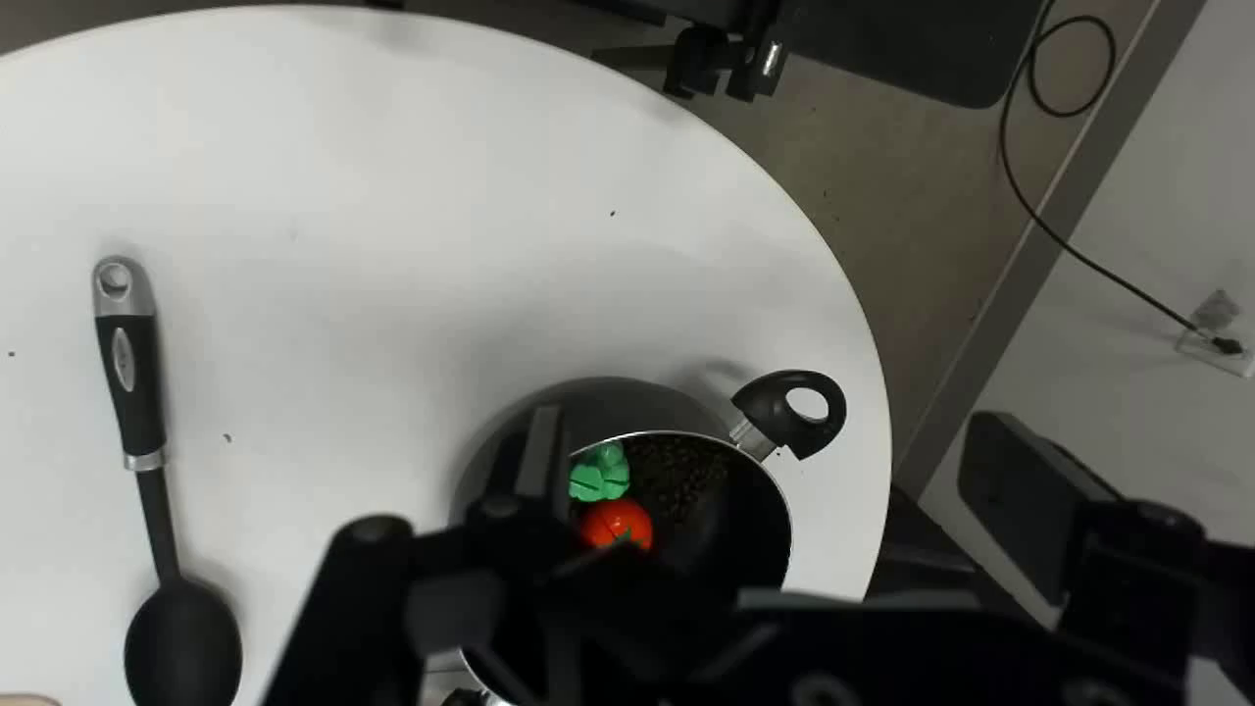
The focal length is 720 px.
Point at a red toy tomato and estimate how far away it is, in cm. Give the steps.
Location: (616, 518)
Edge pixels: (581, 519), (651, 525)
Size in pixels = √((651 − 581)² + (525 − 519)²) = 70 px
Real size ≈ 5.6 cm
Distance = focal length × real size / size in pixels = 720 × 5.6 / 70 = 57.6 cm
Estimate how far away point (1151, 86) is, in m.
1.50
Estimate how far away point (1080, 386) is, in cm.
158.0
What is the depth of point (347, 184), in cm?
44.2
